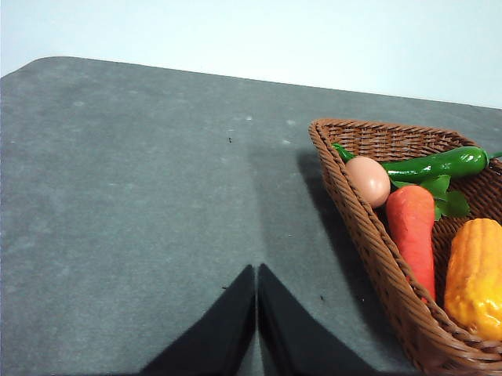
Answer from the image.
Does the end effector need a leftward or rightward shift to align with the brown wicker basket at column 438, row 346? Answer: Right
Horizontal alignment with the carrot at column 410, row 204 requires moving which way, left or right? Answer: Right
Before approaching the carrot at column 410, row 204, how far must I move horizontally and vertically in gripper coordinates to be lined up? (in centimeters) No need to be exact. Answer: Right: 13 centimeters, then down: 5 centimeters
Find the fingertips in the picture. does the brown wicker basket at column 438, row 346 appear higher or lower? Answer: Lower
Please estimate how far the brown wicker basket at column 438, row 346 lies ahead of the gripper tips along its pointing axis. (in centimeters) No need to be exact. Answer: ~4 centimeters
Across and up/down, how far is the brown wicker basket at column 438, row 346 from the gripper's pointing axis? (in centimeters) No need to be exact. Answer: Right: 9 centimeters, then down: 7 centimeters
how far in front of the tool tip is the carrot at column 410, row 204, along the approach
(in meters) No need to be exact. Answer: ~0.18 meters
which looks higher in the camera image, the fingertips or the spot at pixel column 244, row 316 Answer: The fingertips
